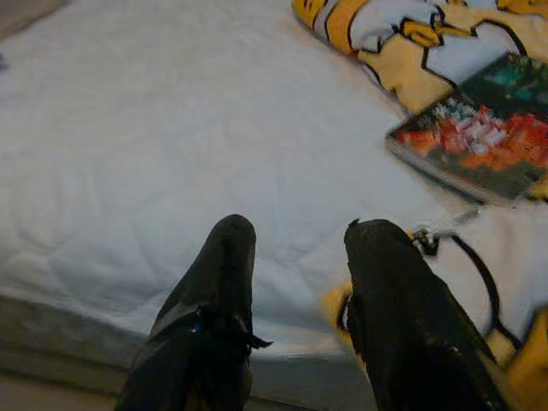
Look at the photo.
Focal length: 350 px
what's the real distance the book located at (479, 140) to pixel (105, 255)
About 381 mm apart.
What depth does the camera see the book located at (479, 140) at?
The book located at (479, 140) sits about 312 mm away.
How long would a straight line from pixel (221, 72) to pixel (223, 14) be?
Roughly 293 mm.
Out of pixel (223, 14) and pixel (105, 255), which is closer in?
Pixel (105, 255) is closest.
What's the distance to pixel (163, 82) from the camera position?
Its depth is about 560 mm.
Of pixel (528, 54) and pixel (221, 72), is the latter farther from the camera?
Yes.
What depth does the camera see pixel (104, 62) at?
Maybe 663 mm.
Is pixel (169, 94) less than 740 mm out from the lens?
Yes.
